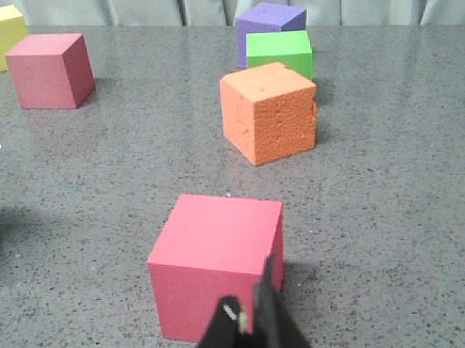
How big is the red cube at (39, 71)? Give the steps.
Actual size ~ 8.2 cm
Edge pixels: (11, 72), (91, 70)
Size in pixels = sqrt((91 - 11)**2 + (72 - 70)**2) = 80 px
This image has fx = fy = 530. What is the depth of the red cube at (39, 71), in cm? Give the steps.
Depth = focal length * actual size / size in pixels = 530 * 8.2 / 80 = 54.3 cm
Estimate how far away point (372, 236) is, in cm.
36.5
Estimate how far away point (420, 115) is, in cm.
50.2
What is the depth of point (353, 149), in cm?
46.0
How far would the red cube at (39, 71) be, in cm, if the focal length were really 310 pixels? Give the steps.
Depth = focal length * actual size / size in pixels = 310 * 8.2 / 80 = 31.8 cm
